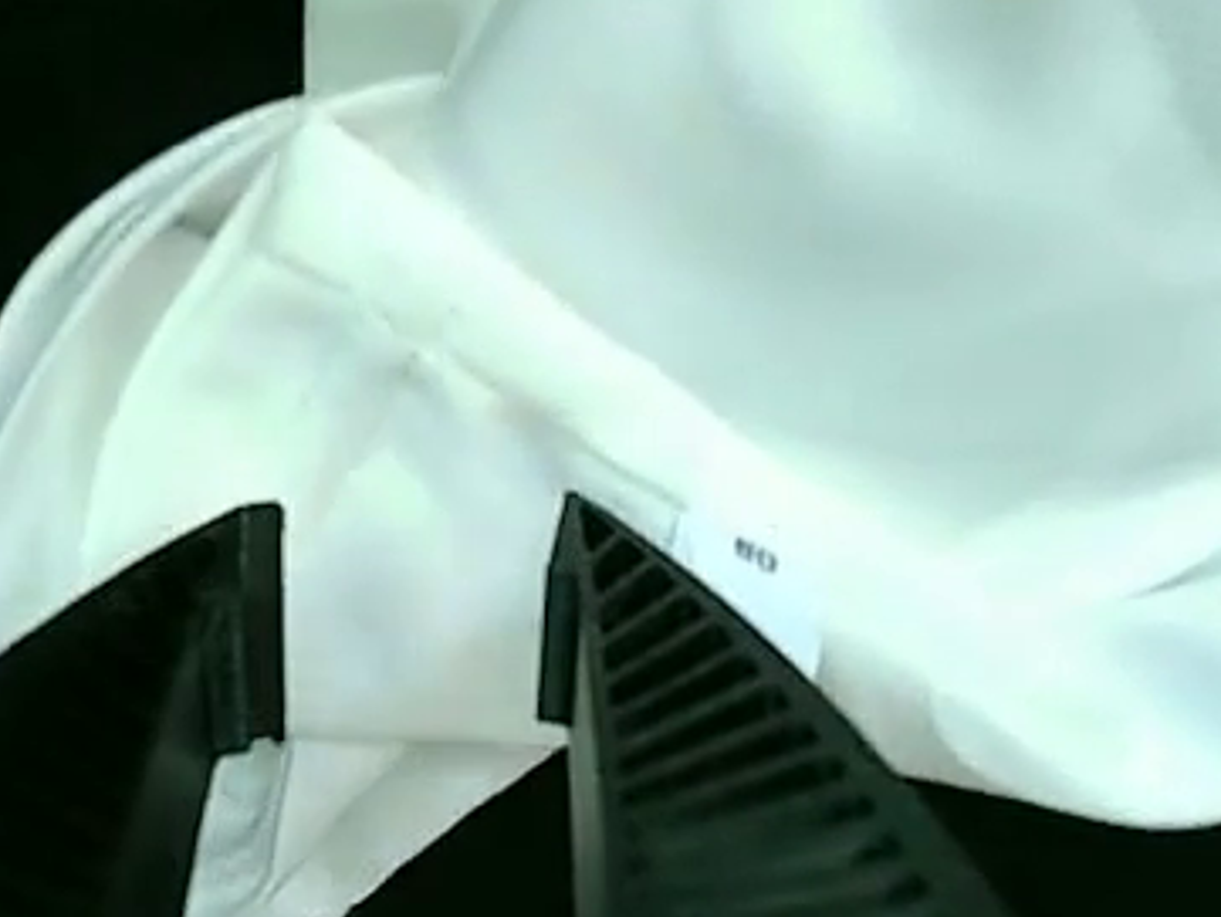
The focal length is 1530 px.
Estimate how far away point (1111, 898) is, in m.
0.193
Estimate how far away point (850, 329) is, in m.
0.155
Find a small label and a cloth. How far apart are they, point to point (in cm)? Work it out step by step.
Small label: at (749, 566), depth ~ 15.4 cm
Cloth: at (1009, 218), depth ~ 15.1 cm
Difference across the image ~ 4.3 cm
Depth difference = 15.4 - 15.1 = 0.3 cm
Straight-line distance = sqrt(difference across the image**2 + depth difference**2) = sqrt(4.3**2 + 0.3**2) = 4.3 cm
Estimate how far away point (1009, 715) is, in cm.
15.9
